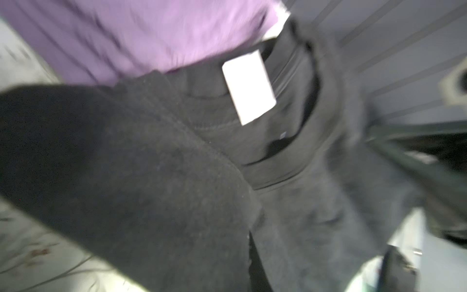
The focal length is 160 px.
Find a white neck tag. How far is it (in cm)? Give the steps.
Location: (245, 75)
Edges: (230, 94), (269, 81)
Size in pixels = sqrt((269 - 230)**2 + (94 - 81)**2) = 41 px
Real size ~ 3.6 cm
Distance = focal length * real size / size in pixels = 160 * 3.6 / 41 = 14.0 cm
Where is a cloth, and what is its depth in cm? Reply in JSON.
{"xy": [103, 41], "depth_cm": 12.0}
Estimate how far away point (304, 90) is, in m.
0.142
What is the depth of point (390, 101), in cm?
30.8
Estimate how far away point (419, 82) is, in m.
0.263
